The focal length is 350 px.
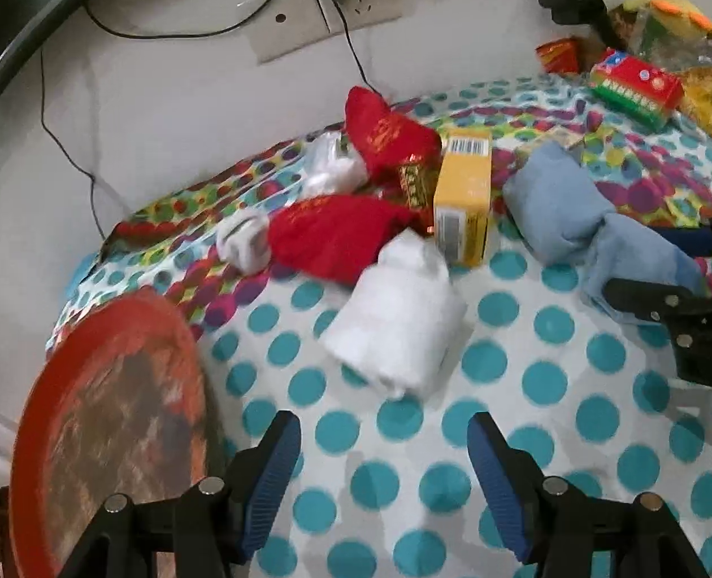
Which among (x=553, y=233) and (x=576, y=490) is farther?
(x=553, y=233)

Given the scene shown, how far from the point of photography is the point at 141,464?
19.4 centimetres

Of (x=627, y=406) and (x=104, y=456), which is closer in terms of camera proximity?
(x=627, y=406)

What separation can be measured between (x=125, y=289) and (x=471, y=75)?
18.87 inches

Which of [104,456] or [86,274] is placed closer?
[104,456]

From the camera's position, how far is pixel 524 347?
0.164 meters

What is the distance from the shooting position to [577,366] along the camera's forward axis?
147 mm

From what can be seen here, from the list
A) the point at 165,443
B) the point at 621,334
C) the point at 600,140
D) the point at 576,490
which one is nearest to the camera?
the point at 576,490

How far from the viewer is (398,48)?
0.334m

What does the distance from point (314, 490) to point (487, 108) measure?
0.390m

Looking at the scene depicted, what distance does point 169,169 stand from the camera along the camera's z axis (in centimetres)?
38.1

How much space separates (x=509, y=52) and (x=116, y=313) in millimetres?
542

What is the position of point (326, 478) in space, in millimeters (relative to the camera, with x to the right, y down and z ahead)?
(-16, 95, 155)

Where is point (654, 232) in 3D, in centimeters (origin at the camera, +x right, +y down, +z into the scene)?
(15.0, -3.4, 12.7)

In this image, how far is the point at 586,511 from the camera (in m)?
0.052

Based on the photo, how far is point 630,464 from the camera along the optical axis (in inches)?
4.20

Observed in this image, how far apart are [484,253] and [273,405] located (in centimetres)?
16.0

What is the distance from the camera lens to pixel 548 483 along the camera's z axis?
0.212 feet

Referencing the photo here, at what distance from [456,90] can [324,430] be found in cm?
40.4

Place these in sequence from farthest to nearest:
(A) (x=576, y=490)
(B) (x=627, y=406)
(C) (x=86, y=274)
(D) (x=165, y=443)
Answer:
(C) (x=86, y=274), (D) (x=165, y=443), (B) (x=627, y=406), (A) (x=576, y=490)

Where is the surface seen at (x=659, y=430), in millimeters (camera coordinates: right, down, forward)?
(147, 65, 109)

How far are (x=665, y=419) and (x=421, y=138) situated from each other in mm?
254

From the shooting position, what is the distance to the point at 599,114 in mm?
241
